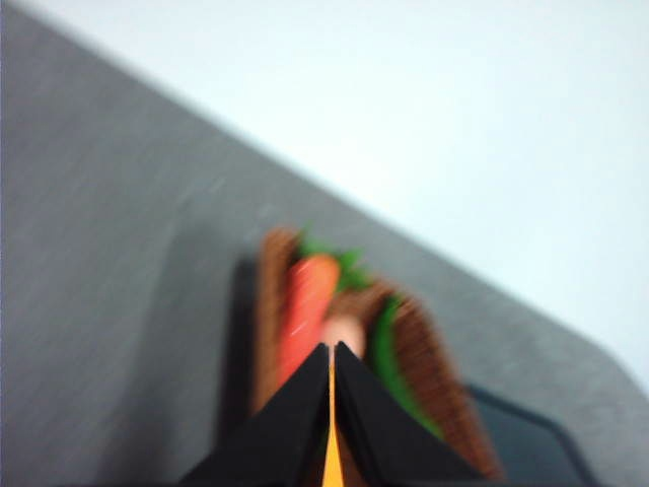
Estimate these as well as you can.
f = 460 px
Is the basket located at (x=427, y=365) on the left or right of the gripper as seen in the photo?
Right
From this vantage point, how far off is the basket located at (x=427, y=365)?
425 mm
